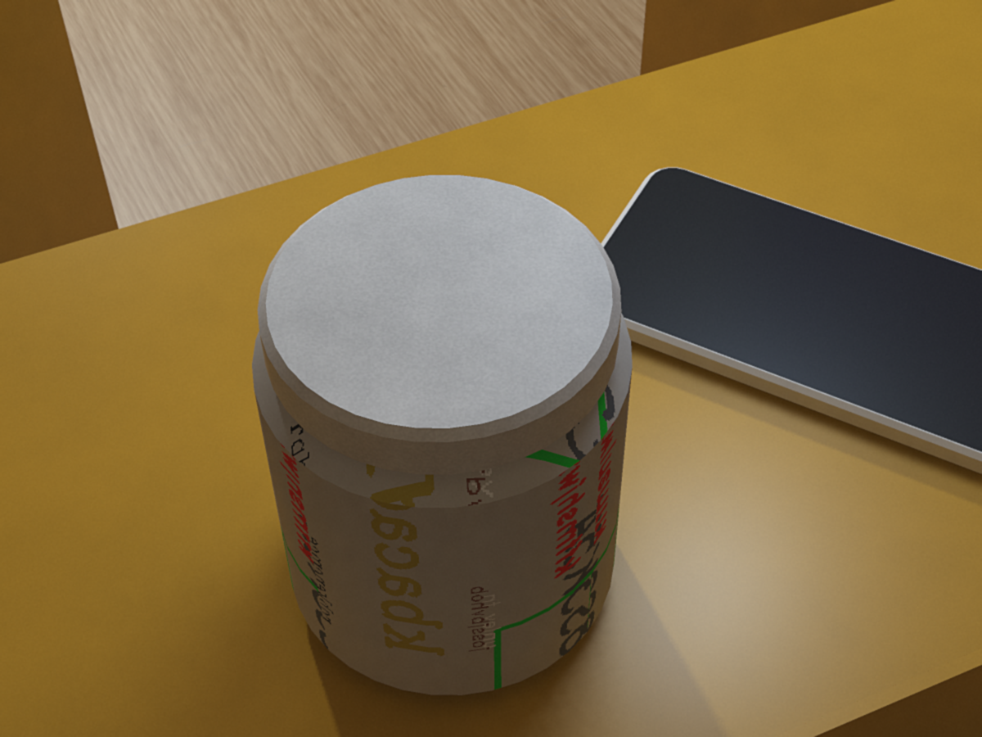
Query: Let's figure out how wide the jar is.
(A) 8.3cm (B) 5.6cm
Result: (A)
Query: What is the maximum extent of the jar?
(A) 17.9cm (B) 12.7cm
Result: (B)
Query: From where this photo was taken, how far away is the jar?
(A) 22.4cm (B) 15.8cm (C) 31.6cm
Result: (C)
